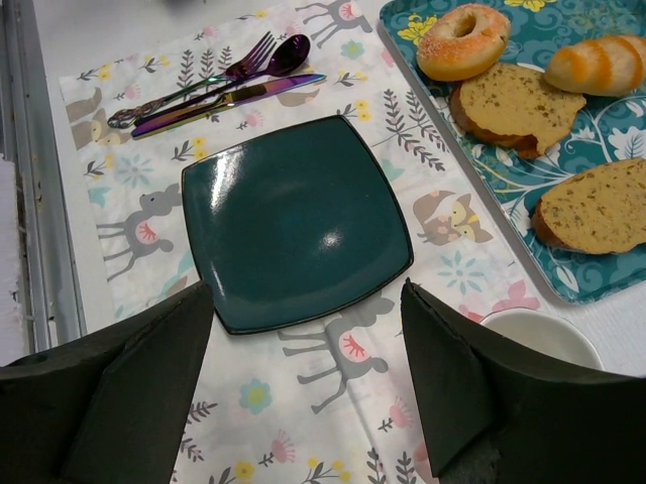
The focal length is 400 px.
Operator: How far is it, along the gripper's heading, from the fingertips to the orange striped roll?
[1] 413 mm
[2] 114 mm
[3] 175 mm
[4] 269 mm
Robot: [4]
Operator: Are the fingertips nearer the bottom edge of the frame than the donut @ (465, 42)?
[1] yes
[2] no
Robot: [1]
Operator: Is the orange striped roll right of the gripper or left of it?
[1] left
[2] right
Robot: [2]
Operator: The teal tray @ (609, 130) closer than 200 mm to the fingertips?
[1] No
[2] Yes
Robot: [1]
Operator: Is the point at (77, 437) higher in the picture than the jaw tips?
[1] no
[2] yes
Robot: [1]
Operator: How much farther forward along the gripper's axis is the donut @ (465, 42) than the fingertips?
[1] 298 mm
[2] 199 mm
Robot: [1]
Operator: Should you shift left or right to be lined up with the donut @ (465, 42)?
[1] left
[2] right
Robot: [2]
